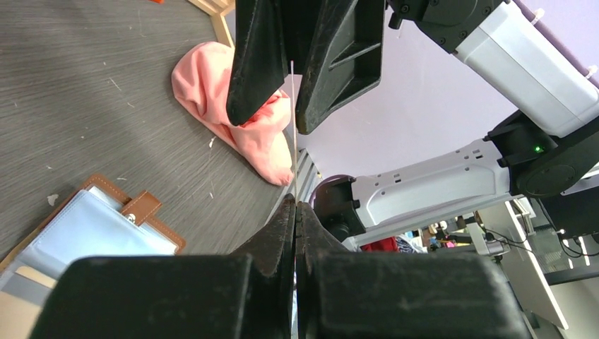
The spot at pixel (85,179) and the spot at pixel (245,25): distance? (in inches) 8.2
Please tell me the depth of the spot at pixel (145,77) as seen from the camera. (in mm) 381
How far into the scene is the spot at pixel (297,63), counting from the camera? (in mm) 208
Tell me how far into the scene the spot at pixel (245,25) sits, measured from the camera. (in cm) 16.3
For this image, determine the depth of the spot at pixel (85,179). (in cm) 26.7
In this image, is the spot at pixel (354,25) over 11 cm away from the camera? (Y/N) Y
